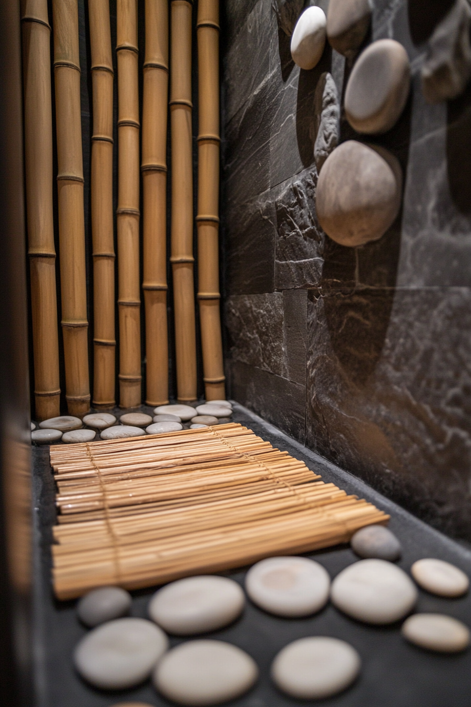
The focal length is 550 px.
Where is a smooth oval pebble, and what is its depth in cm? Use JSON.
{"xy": [358, 193], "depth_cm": 71.6}
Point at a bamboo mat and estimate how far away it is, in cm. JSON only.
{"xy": [188, 508], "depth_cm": 69.7}
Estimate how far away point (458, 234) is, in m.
0.63
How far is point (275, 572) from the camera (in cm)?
58.7
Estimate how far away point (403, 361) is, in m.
0.71
